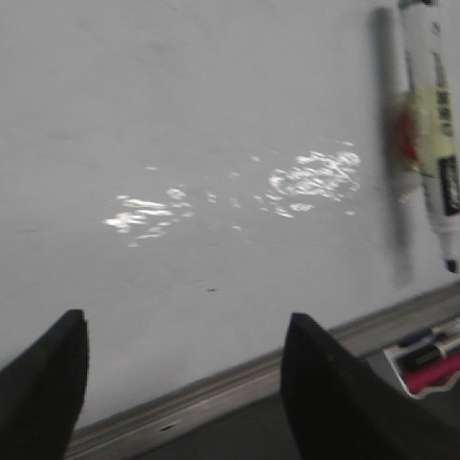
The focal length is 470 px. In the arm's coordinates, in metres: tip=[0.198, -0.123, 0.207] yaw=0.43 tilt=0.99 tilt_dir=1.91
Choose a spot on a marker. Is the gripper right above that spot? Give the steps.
Marker: at (430, 96)
Going straight down, the gripper lands at: (142, 430)
Offset right in the image ≈ 0.112 m
Offset up in the image ≈ 0.130 m
Image right, in the arm's axes = (cos(yaw), sin(yaw)) = (cos(0.43), sin(0.43)) = (0.909, 0.417)
Image up, in the arm's axes = (-sin(yaw), cos(yaw)) = (-0.417, 0.909)
Move = offset right × image right + offset up × image up = 0.112 × (0.909, 0.417) + 0.130 × (-0.417, 0.909) = (0.048, 0.165) m
New position = tip + move = (0.198, -0.123) + (0.048, 0.165) = (0.246, 0.042) m
Length of the move = √(0.048² + 0.165²) = 0.172 m
Lined up (within 0.02 m)? 0.172 ≥ 0.02, so no
